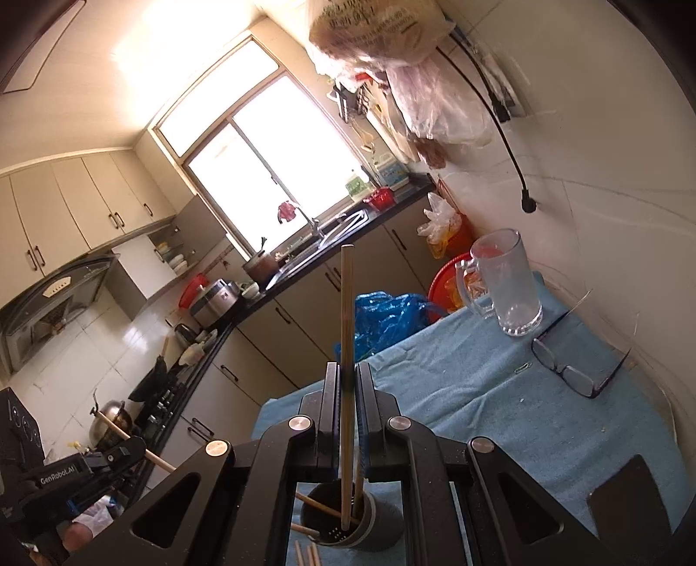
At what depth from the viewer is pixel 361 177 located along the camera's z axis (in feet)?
5.544

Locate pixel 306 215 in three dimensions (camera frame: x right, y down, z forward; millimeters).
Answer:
(-254, -584, 1762)

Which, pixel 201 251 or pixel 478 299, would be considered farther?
pixel 201 251

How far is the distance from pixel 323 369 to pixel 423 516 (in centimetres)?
176.3

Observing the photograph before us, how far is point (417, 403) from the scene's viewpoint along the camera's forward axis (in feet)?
1.274

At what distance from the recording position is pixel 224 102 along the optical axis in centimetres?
151.5

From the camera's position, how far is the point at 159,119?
58.64 inches

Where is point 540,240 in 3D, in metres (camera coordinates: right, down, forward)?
(0.482, -0.148, 0.512)

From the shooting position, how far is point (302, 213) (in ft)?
5.729

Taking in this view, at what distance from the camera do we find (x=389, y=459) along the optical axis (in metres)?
0.068

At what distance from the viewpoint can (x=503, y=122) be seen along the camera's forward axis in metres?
0.339

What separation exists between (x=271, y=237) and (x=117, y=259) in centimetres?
118.8

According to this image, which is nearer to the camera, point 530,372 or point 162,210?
point 530,372

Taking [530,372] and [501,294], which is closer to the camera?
[530,372]

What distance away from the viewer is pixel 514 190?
0.509 metres

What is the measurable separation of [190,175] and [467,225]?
2.067m

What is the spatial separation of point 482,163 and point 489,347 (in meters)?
0.505
